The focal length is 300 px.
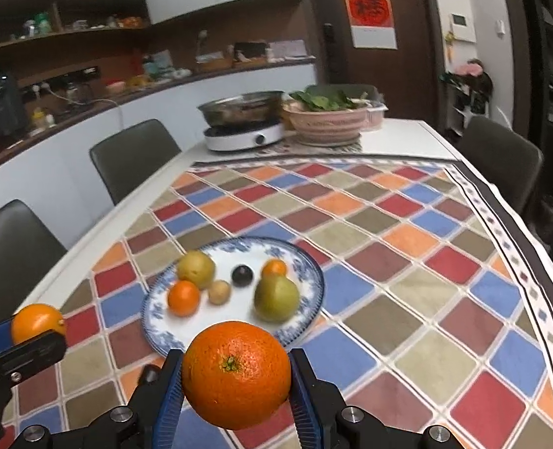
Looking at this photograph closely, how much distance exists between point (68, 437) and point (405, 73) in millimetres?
2561

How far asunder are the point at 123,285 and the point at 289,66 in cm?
180.1

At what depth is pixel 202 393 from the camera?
8.6 cm

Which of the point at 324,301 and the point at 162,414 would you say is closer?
the point at 162,414

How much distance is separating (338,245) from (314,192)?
0.177 metres

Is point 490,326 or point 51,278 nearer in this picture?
point 490,326

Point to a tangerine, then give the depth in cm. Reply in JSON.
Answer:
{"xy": [236, 374], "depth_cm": 8.7}

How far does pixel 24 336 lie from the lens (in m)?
0.114

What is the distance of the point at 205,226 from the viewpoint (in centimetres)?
50.9

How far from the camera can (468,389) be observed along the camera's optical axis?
8.20 inches

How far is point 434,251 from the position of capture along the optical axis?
38.4 centimetres

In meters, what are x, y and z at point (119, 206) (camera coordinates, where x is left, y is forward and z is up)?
(0.372, 0.662, 0.053)

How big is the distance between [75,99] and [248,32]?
1.261 m

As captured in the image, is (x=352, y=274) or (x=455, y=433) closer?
(x=455, y=433)

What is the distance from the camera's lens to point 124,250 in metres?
0.480

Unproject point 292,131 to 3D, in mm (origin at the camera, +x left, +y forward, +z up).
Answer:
(-60, 1005, 319)

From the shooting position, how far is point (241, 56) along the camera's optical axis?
1.908m

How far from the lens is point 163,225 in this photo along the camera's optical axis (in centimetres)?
53.5
